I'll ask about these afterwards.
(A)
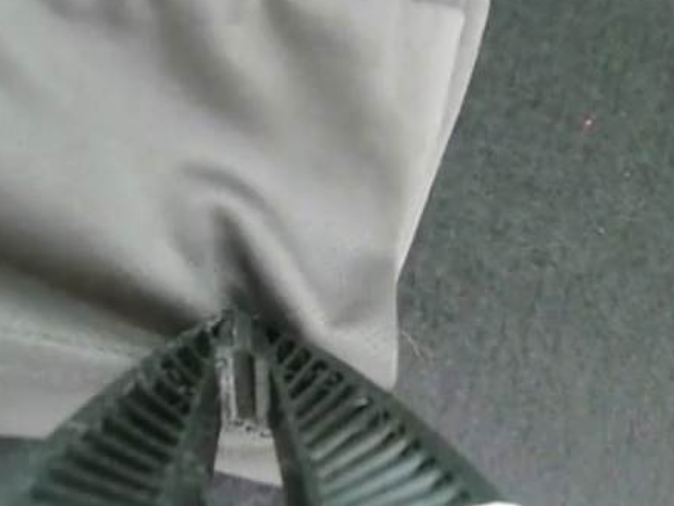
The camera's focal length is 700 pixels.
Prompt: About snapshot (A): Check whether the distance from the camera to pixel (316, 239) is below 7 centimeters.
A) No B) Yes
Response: A

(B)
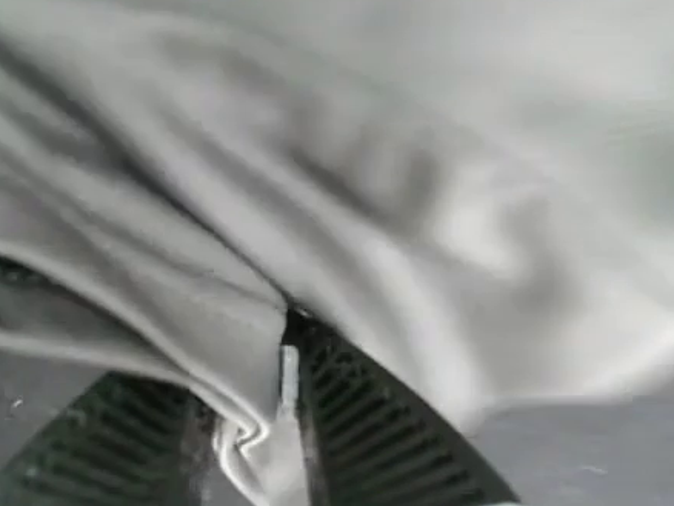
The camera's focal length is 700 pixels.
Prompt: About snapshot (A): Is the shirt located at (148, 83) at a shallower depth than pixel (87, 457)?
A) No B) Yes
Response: A

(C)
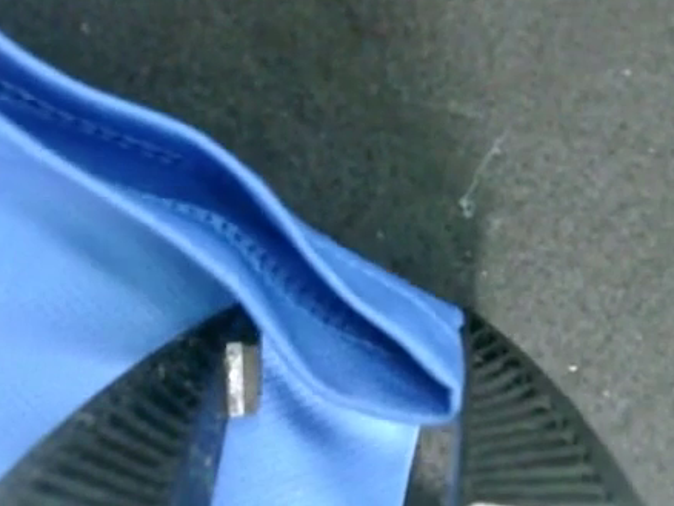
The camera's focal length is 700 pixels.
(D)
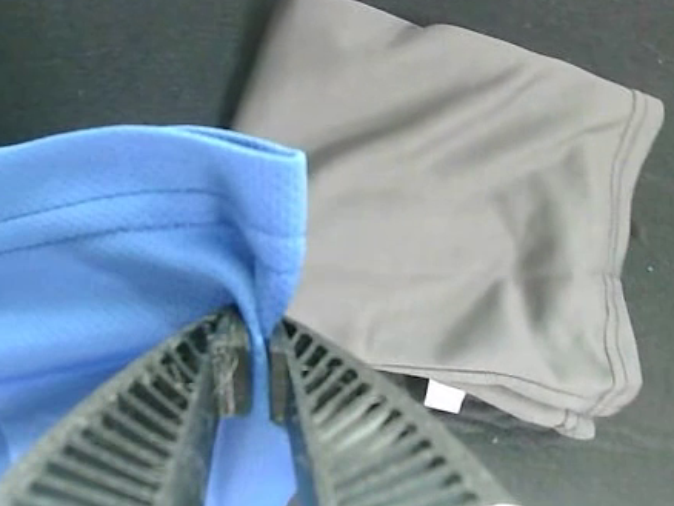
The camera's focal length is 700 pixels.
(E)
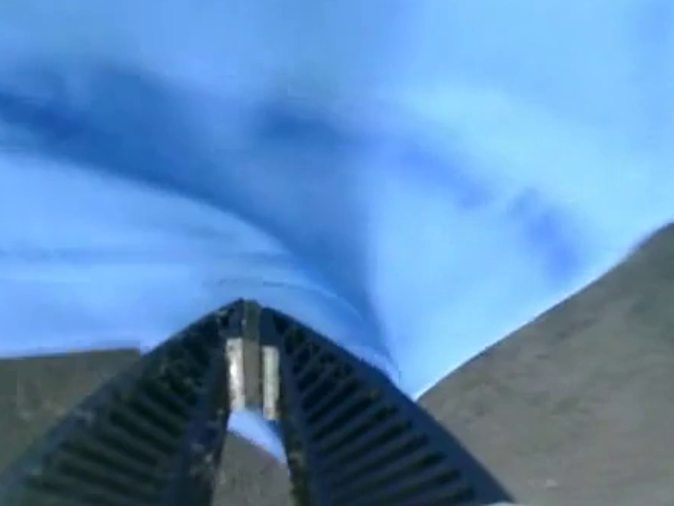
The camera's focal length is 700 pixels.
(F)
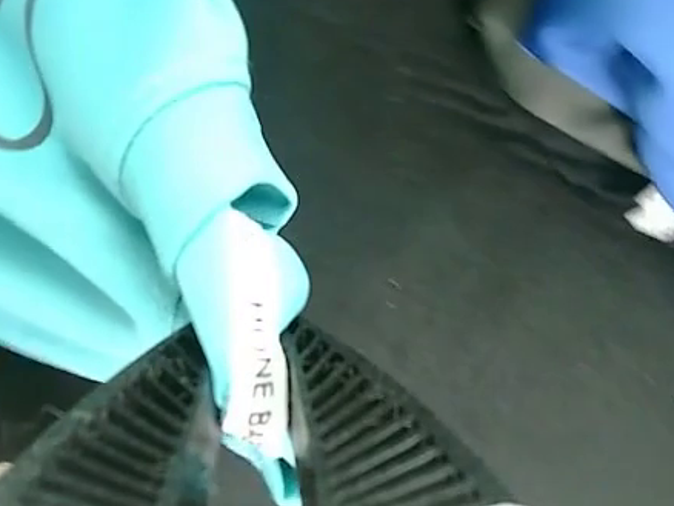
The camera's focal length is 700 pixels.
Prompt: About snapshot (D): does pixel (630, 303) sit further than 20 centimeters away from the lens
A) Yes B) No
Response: A

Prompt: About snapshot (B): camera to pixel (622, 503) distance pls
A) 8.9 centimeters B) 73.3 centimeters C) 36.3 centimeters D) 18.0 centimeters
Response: D

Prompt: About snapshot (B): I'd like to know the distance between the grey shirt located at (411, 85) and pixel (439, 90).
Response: 0.5 centimeters

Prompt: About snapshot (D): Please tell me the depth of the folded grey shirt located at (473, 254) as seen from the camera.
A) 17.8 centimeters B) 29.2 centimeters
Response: B

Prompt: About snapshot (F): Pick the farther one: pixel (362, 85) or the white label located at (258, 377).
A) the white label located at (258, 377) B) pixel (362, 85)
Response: B

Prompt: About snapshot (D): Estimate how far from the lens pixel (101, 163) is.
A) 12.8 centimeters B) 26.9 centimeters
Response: A

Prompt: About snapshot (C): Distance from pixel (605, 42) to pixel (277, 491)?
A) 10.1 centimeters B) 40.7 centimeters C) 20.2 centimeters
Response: A

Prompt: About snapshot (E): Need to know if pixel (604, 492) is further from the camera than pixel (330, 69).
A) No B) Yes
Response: B

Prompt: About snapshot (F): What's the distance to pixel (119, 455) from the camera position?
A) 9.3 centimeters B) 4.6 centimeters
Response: A

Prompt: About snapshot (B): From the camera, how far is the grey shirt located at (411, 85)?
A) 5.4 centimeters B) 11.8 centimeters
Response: B

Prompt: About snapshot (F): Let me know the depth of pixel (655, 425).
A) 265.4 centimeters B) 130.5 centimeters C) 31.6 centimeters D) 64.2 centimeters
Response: C

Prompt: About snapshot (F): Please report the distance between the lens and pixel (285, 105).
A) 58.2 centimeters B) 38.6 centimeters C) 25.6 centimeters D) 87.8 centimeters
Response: C

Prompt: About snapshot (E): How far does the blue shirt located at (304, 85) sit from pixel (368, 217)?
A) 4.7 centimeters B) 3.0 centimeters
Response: B

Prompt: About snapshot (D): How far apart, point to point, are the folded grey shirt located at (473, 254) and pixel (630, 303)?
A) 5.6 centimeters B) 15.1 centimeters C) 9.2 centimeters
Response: C

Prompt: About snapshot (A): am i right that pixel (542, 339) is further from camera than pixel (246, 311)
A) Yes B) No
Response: A

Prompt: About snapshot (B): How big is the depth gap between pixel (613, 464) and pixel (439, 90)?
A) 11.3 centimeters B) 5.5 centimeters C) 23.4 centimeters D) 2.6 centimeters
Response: B

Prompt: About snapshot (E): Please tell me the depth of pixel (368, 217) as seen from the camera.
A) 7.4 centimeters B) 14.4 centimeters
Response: B

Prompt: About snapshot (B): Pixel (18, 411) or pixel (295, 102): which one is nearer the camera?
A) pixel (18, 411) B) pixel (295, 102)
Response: B

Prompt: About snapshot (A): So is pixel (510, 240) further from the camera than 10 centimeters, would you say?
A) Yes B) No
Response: A

